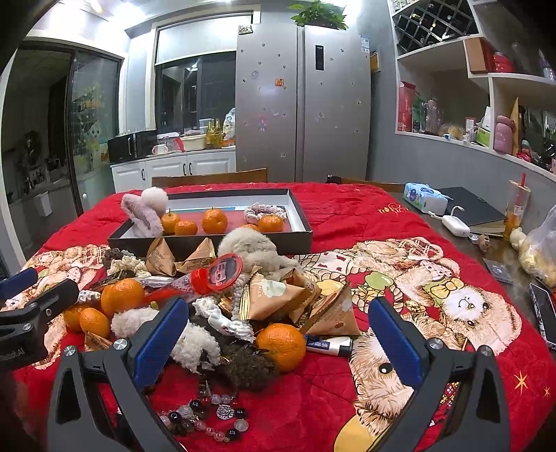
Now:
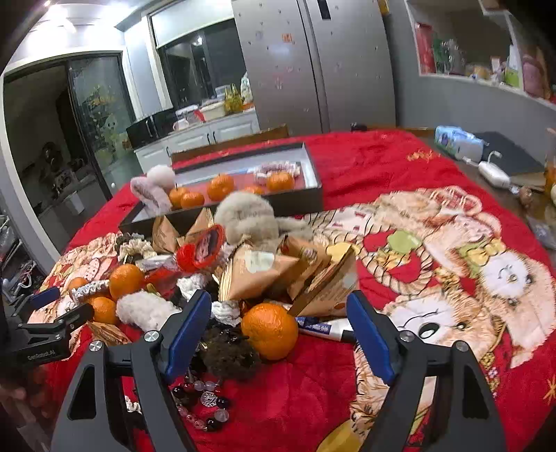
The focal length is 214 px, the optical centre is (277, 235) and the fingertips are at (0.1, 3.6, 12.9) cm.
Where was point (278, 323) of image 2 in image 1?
[294, 338]
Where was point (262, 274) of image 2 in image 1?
[276, 299]
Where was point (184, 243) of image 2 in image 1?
[183, 267]
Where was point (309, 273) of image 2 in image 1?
[308, 302]
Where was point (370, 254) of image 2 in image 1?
[353, 290]
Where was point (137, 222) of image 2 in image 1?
[129, 238]
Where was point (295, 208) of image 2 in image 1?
[285, 248]
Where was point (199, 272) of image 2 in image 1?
[211, 294]
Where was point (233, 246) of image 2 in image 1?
[246, 274]
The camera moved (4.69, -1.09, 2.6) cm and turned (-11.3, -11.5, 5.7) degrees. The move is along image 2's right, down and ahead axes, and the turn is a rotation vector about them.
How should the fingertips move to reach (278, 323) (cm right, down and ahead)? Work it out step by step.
Same point in image 1: (294, 338)
Lens distortion: small
Without the rotation = (294, 338) rotated by (11.3, 11.5, -5.7) degrees = (344, 289)
Disparity in x = 344 − 278 = 66 px
Pixels from centre = 344 − 277 = 67 px
Depth = (focal length × move right − pixels from centre × move ahead) ÷ disparity = (214 × 4.69 − 67 × 2.6) ÷ 66 = (1003.66 − 174.2) ÷ 66 = 829.46 ÷ 66 = 12.6 cm
Right of the camera ≈ 0.1 cm
Down from the camera ≈ 5.4 cm
Offset = (right, down, depth) − fingertips = (0.1, 5.4, 12.6) − (0.1, 3.6, 12.9) = (0.0, 1.8, -0.3) cm
Between the fingers? maybe
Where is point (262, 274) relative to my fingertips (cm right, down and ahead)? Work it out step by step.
Same point in image 1: (276, 299)
Lens distortion: small
Without the rotation = (276, 299) rotated by (11.3, 11.5, -5.7) degrees = (323, 254)
Disparity in x = 323 − 262 = 61 px
Pixels from centre = 323 − 277 = 46 px
Depth = (focal length × move right − pixels from centre × move ahead) ÷ disparity = (214 × 4.69 − 46 × 2.6) ÷ 61 = (1003.66 − 119.6) ÷ 61 = 884.06 ÷ 61 = 14.5 cm
Right of the camera = (x − centre x) × depth ÷ focal length = (262 − 277) × 14.5 ÷ 214 = -1.0 cm
Down from the camera = (y − centre y) × depth ÷ focal length = (274 − 235) × 14.5 ÷ 214 = 2.6 cm
Offset = (right, down, depth) − fingertips = (-1.0, 2.6, 14.5) − (0.1, 3.6, 12.9) = (-1.1, -1.0, 1.6) cm
Between the fingers? no
